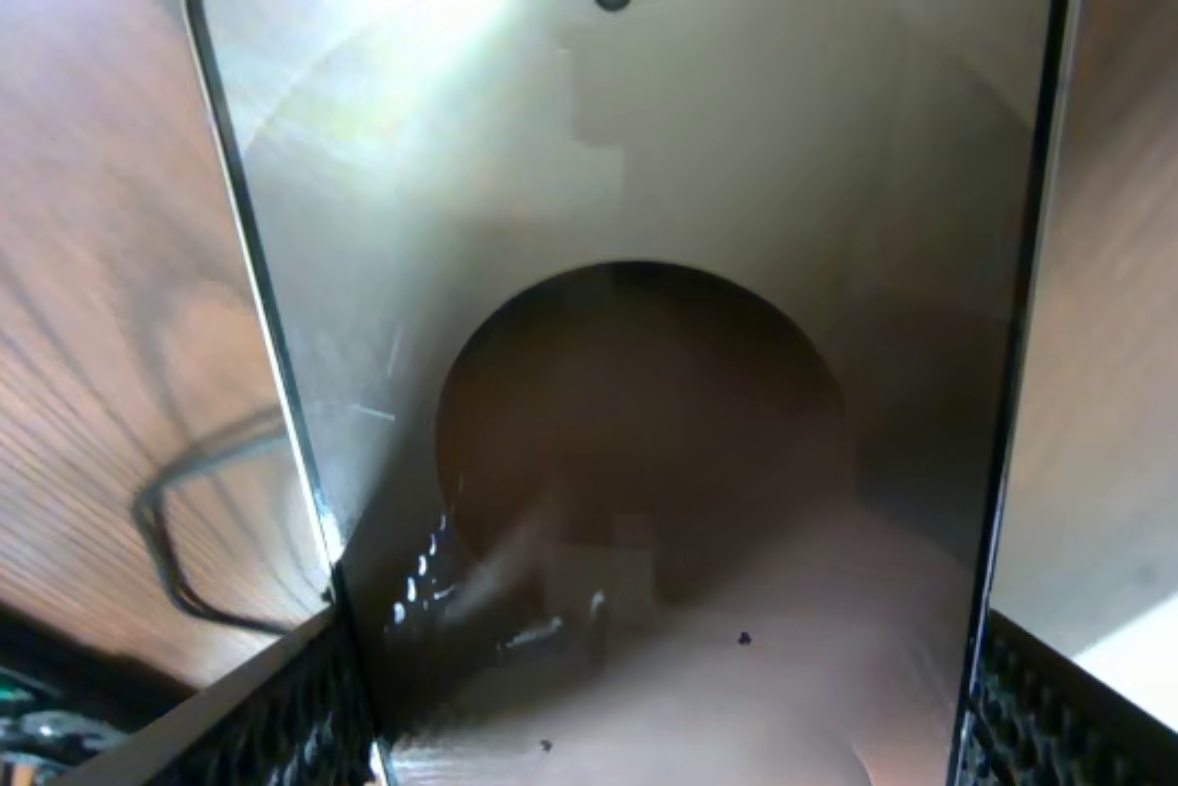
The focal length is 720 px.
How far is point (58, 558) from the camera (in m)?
0.287
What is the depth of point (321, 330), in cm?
7.1
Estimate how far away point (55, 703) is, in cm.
35.6
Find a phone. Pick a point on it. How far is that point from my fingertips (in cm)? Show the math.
Where the fingertips would meet: at (671, 649), depth ~ 9.5 cm
Phone: at (639, 227), depth ~ 6.9 cm
Forward = object depth - fingertip depth = 6.9 - 9.5 = -2.6 cm
Right of the fingertips ~ -0.3 cm
Down from the fingertips ~ -5.0 cm
Straight-line distance = sqrt(forward**2 + right**2 + down**2) = sqrt((-2.6)**2 + (-0.3)**2 + (-5.0)**2) = 5.6 cm
